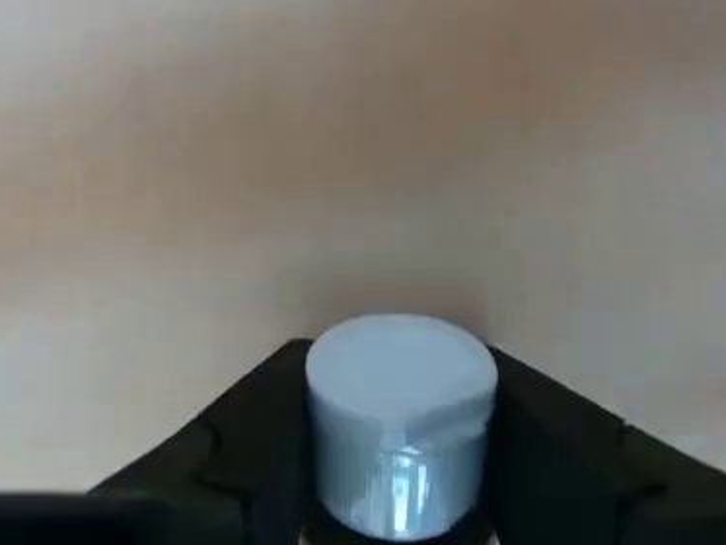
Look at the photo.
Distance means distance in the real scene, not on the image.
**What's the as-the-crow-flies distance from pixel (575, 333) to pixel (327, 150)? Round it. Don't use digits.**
Five centimetres.

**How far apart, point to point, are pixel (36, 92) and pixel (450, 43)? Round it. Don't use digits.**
Seven centimetres.

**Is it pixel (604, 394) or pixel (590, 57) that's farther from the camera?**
Pixel (604, 394).

